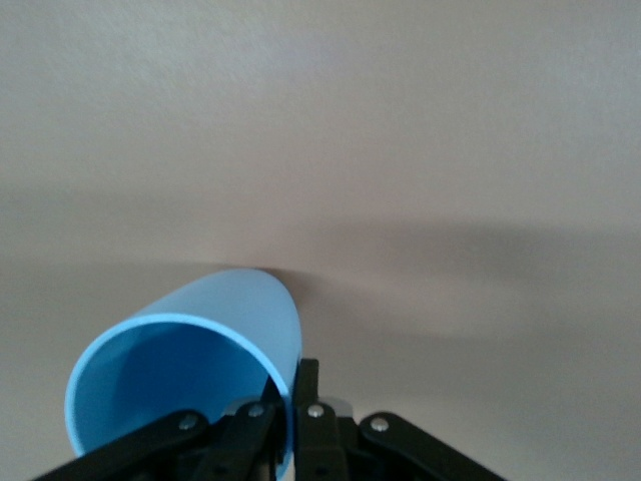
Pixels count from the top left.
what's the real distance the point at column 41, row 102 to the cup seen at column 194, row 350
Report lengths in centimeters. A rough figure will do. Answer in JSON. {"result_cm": 16}
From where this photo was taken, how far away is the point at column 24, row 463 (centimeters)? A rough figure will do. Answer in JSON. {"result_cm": 28}
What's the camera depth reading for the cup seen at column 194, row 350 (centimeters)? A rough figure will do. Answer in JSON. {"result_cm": 20}
